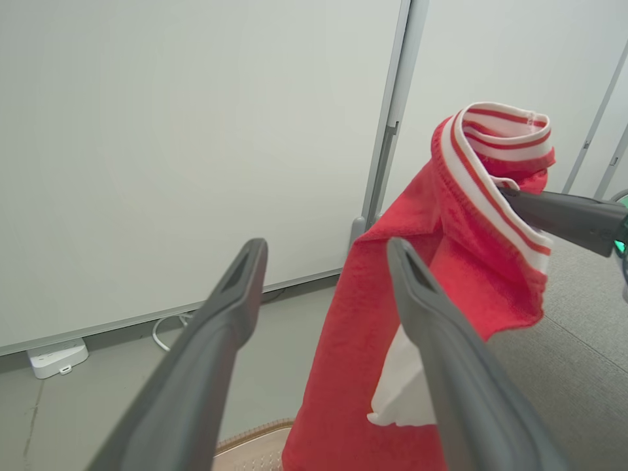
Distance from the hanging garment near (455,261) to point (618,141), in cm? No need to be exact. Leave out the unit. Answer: 157
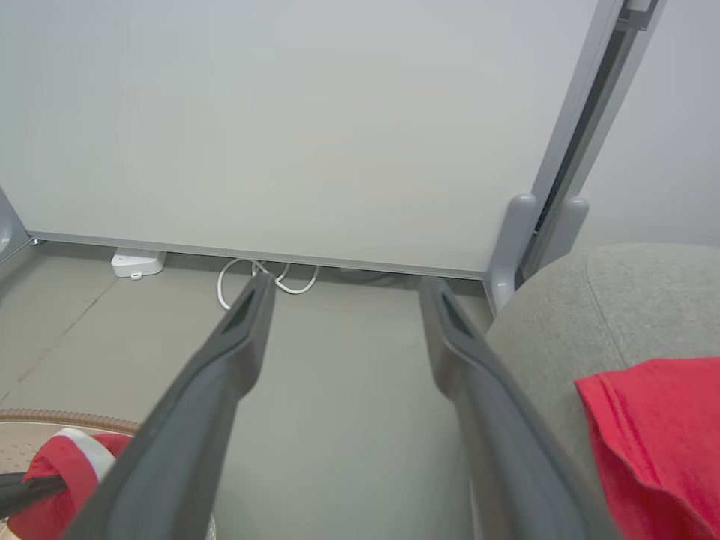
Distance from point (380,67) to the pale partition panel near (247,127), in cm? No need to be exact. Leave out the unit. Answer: 21
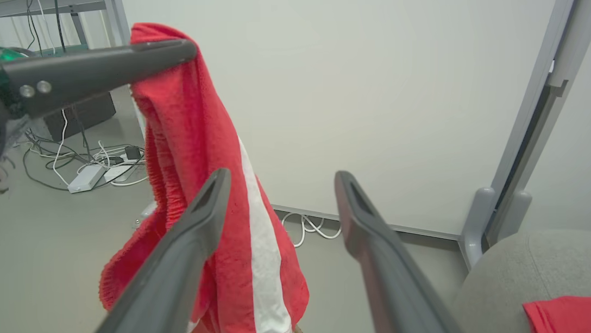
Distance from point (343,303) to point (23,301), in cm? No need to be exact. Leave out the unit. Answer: 84
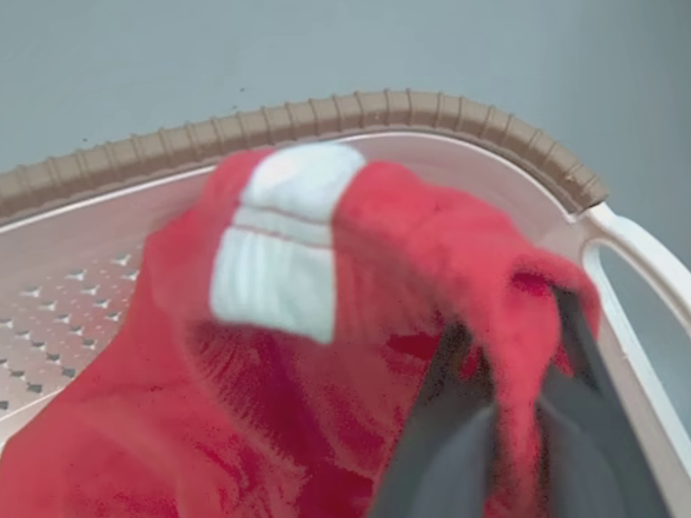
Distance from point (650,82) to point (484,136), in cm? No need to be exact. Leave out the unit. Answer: 25
